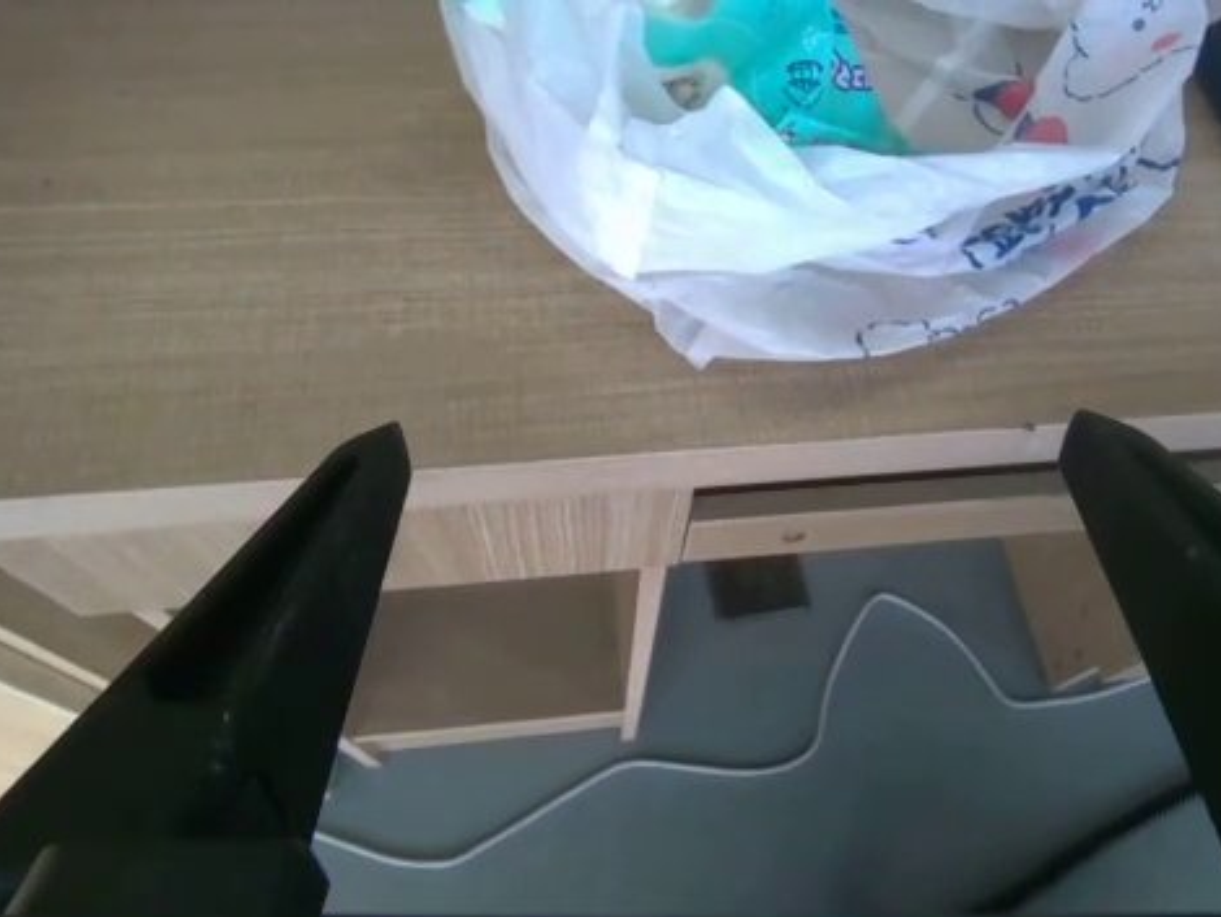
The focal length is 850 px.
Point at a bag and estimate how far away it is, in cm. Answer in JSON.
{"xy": [793, 250], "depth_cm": 28.0}
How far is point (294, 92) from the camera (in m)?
0.365
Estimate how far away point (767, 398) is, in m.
0.309
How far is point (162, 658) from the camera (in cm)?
8.3
